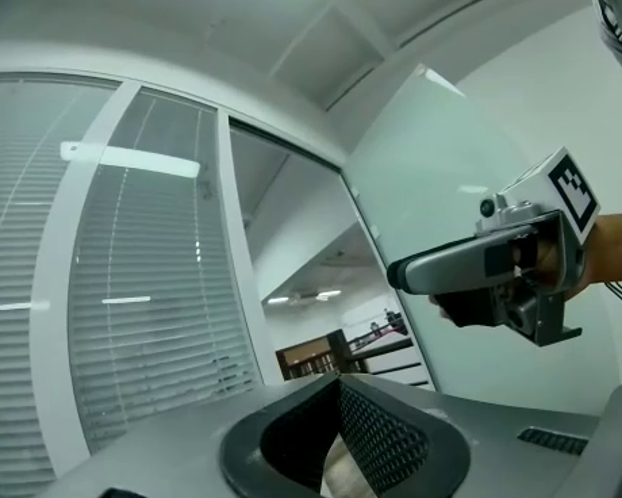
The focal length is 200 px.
| lens-to-point (x=169, y=267) distance (millimetres) | 494 |
| point (x=506, y=310) → point (x=448, y=219) length (millimetres) | 1096 |
| more distant: point (x=198, y=203) or point (x=448, y=219) | point (x=448, y=219) |
| lens-to-point (x=208, y=133) distance (millimetres) | 851 |
| point (x=208, y=133) to point (x=465, y=355) straight line (millimetres) | 1803 |
| depth at point (x=506, y=310) (millimetres) | 135 |
| point (x=503, y=259) or point (x=465, y=355) farther away | point (x=465, y=355) |
| 3D distance between point (x=198, y=203) and point (x=503, y=259) (millimetres) | 758 |
